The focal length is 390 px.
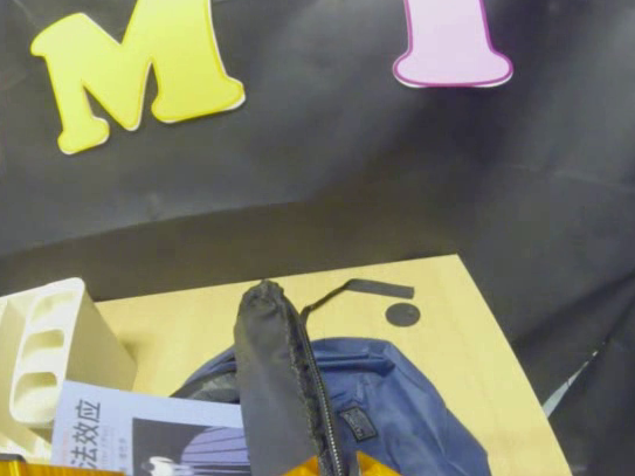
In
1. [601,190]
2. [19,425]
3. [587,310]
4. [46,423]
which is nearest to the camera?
[46,423]

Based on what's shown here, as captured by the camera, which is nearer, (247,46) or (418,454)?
(418,454)

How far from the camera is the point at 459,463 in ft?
0.983

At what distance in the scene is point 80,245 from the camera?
0.680 metres

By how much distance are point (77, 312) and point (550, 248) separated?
77.1 centimetres

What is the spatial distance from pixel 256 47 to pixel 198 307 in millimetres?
523

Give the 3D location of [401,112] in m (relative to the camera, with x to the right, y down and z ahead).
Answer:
(0.118, -0.214, 0.534)

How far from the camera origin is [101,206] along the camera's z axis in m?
0.646

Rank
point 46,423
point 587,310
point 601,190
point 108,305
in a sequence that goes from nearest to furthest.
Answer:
point 46,423, point 601,190, point 587,310, point 108,305

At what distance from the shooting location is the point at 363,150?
574 millimetres

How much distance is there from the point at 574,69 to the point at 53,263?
1.046m

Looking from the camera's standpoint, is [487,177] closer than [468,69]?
No

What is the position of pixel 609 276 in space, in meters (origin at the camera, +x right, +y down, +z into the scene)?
(0.572, 0.048, 0.603)

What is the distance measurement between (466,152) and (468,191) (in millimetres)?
78

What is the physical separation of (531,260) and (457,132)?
0.301 meters

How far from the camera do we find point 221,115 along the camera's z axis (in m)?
0.558

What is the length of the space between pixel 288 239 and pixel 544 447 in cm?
54.3

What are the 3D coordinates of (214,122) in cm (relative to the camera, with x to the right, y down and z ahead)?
(-15.7, -21.1, 56.5)

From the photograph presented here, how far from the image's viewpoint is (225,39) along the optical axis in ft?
1.612

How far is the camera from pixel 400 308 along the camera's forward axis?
61.1cm

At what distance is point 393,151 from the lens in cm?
57.3

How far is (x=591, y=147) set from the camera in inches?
19.71
